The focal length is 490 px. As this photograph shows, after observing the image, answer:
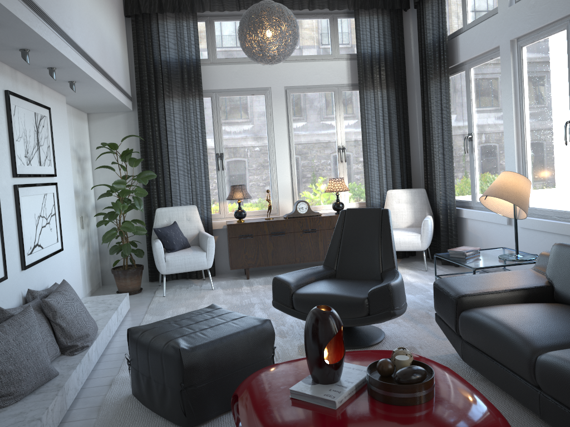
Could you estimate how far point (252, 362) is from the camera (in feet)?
8.00

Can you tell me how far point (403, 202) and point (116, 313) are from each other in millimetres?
3306

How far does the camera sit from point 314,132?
5.75 metres

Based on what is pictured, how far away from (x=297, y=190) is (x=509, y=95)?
247 cm

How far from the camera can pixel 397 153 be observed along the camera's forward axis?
18.9 feet

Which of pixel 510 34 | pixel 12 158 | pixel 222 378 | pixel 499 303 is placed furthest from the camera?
pixel 510 34

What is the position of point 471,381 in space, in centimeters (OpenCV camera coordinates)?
(94, 95, 249)

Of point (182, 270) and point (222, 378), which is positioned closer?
point (222, 378)

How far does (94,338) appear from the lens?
312 centimetres

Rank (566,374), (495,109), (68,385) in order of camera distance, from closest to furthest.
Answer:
(566,374) < (68,385) < (495,109)

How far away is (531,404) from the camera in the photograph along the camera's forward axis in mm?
2070

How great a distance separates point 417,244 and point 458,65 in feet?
6.19

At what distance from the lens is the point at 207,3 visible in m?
5.29

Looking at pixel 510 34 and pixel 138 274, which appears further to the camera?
pixel 138 274

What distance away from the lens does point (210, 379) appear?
7.43 feet

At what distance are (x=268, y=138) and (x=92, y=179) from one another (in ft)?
6.50

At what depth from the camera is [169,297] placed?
4.66 metres

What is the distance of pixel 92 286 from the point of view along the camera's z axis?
502 centimetres

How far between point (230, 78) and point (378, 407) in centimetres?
448

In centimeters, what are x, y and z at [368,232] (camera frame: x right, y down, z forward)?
(59, 27, 350)

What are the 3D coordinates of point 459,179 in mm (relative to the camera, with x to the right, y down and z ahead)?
(1858, -154, 5253)

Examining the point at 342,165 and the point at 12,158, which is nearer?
the point at 12,158

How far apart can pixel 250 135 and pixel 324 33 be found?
1.47m
